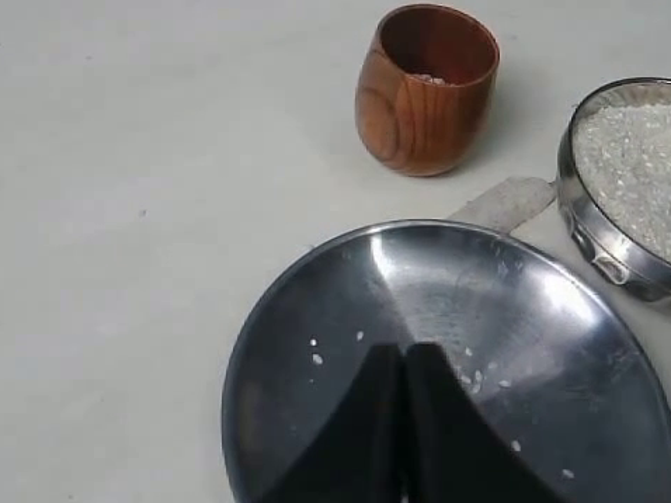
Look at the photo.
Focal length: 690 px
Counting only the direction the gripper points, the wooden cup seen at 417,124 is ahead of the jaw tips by 25 centimetres.
